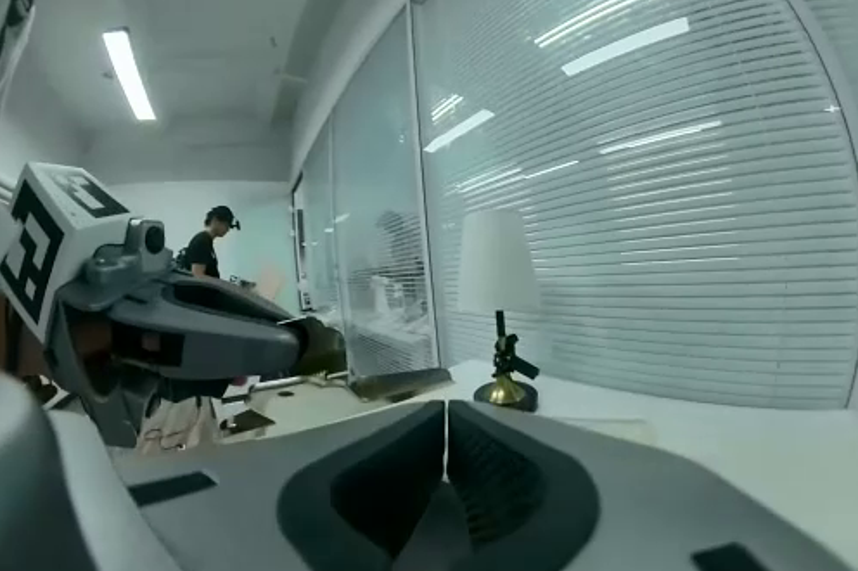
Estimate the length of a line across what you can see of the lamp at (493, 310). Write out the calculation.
Real size ≈ 12.8 cm
Edges: (462, 310), (537, 310)
Apparent size = 537 - 462 = 75 px
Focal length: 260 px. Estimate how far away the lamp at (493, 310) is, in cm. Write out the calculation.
Depth = focal length * real size / apparent size = 260 * 12.8 / 75 = 44.4 cm
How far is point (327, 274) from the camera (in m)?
2.06
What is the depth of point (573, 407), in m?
0.45
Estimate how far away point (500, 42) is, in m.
0.62
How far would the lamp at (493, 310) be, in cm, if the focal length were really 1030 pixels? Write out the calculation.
Depth = focal length * real size / apparent size = 1030 * 12.8 / 75 = 175.8 cm
